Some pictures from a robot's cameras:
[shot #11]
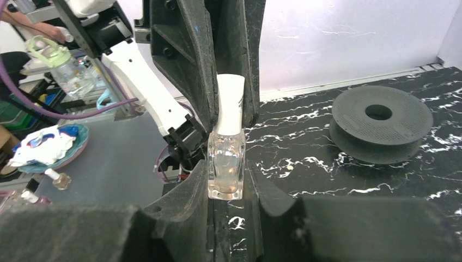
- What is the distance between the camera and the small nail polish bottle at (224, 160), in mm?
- Around 126 millimeters.
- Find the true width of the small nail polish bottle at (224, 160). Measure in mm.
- Maybe 19 millimeters.
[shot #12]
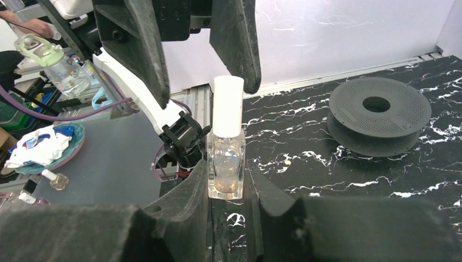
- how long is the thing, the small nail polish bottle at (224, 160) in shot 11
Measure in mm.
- I'd say 68 millimeters.
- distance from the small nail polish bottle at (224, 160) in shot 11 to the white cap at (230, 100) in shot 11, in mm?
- It comes to 32 millimeters.
